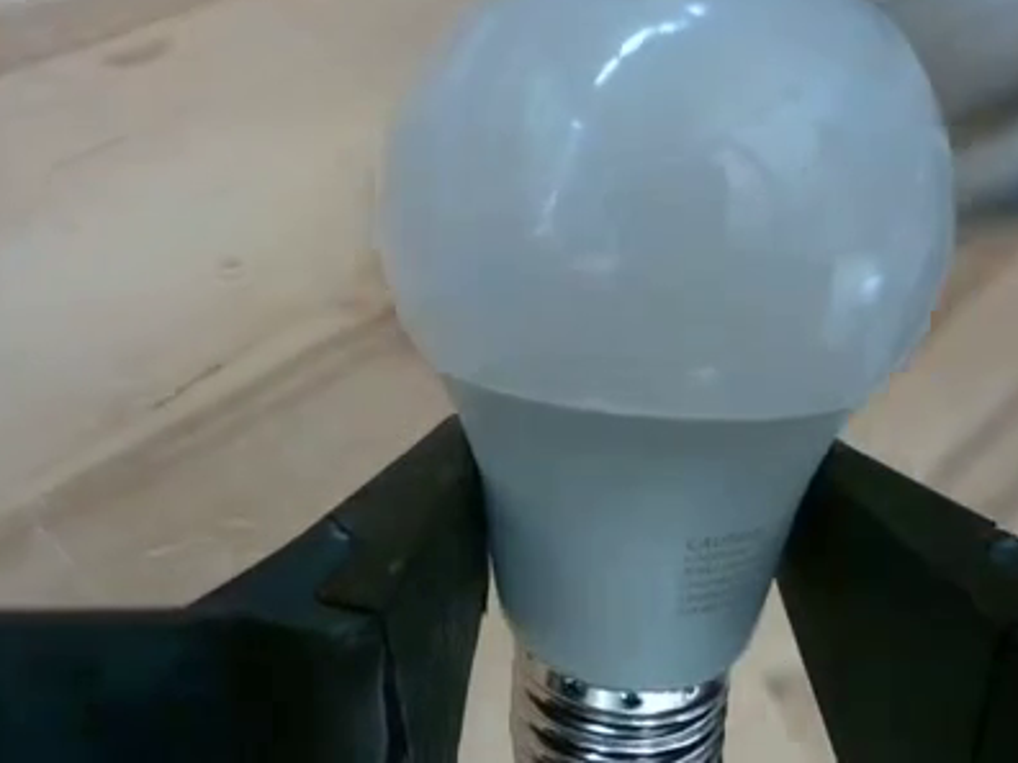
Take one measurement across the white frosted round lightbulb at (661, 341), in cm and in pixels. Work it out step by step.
True size ≈ 4.7 cm
Edge pixels: (417, 341), (916, 341)
Apparent size = 916 - 417 = 499 px
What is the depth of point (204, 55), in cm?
22.2
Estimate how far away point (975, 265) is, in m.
0.363
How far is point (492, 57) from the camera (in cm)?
7.3
